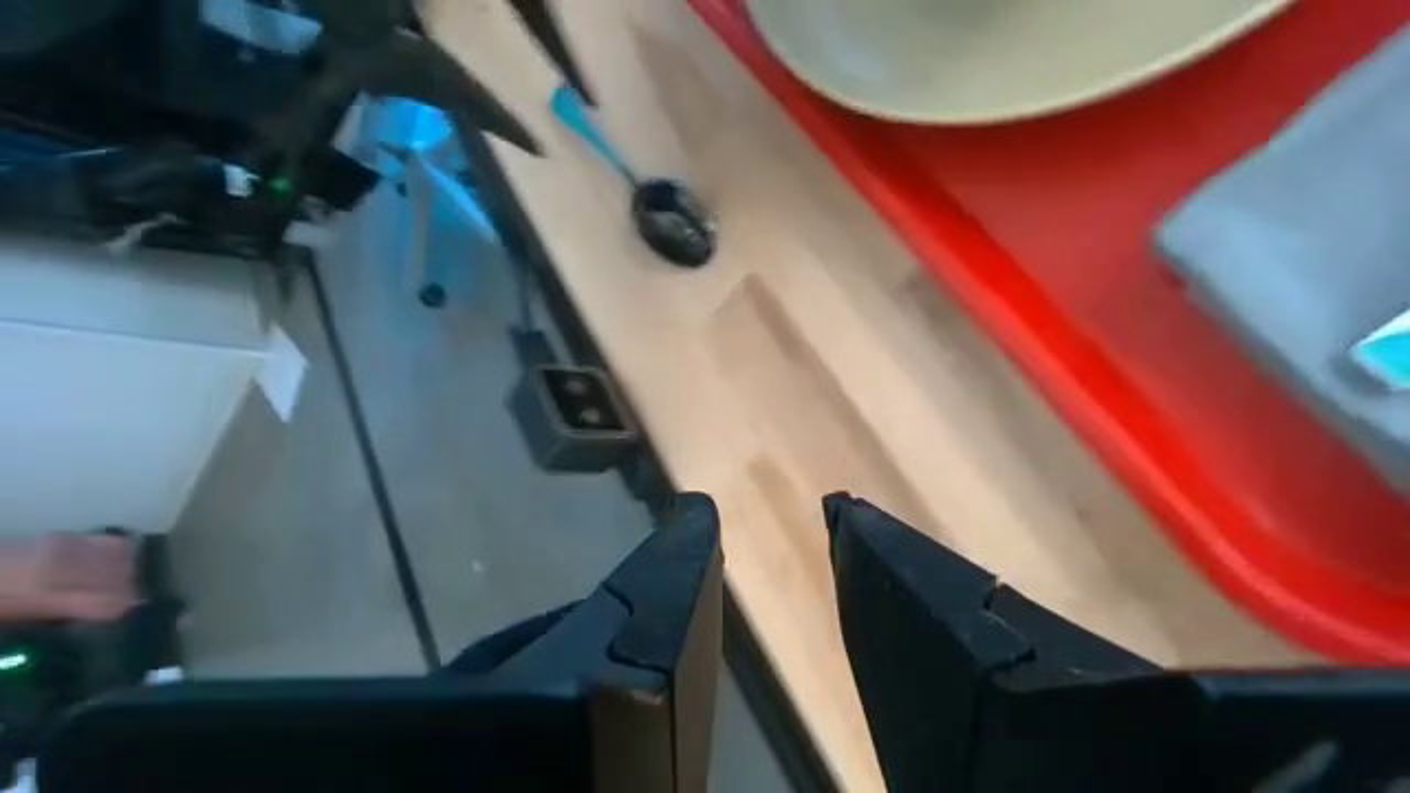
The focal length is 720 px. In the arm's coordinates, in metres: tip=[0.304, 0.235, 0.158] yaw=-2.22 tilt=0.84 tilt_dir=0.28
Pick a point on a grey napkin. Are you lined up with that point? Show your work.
Grey napkin: at (1285, 243)
Going straight down, the gripper lands at: (1084, 494)
Error right in the picture ≈ 0.056 m
Error up in the picture ≈ 0.069 m
Picture right, in the arm's axes = (cos(yaw), sin(yaw)) = (cos(-2.22), sin(-2.22)) = (-0.605, -0.797)
Picture up, in the arm's axes = (-sin(yaw), cos(yaw)) = (0.797, -0.605)
Move = error right × picture right + error up × picture up = 0.056 × (-0.605, -0.797) + 0.069 × (0.797, -0.605) = (0.021, -0.086) m
New position = tip + move = (0.304, 0.235) + (0.021, -0.086) = (0.325, 0.149) m
Length of the move = √(0.021² + (-0.086)²) = 0.089 m
Lined up (within 0.02 m)? 0.089 ≥ 0.02, so no
